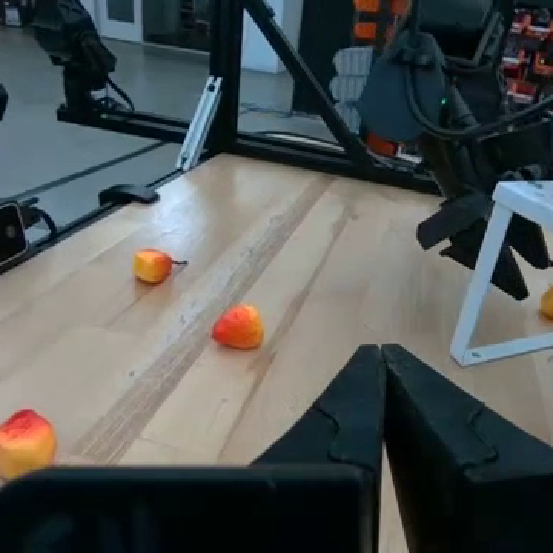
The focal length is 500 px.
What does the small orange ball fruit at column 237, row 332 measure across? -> 1.3 inches.
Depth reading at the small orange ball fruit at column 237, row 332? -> 13.4 inches.
